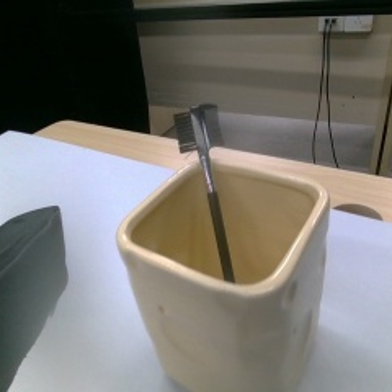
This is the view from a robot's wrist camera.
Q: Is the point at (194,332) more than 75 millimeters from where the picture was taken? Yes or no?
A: Yes
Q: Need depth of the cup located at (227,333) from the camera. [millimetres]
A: Around 141 millimeters
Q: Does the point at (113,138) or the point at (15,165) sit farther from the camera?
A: The point at (113,138)
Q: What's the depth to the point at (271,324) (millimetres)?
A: Around 134 millimeters
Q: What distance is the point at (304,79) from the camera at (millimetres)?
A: Around 1346 millimeters
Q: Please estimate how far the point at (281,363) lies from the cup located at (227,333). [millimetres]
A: Around 35 millimeters
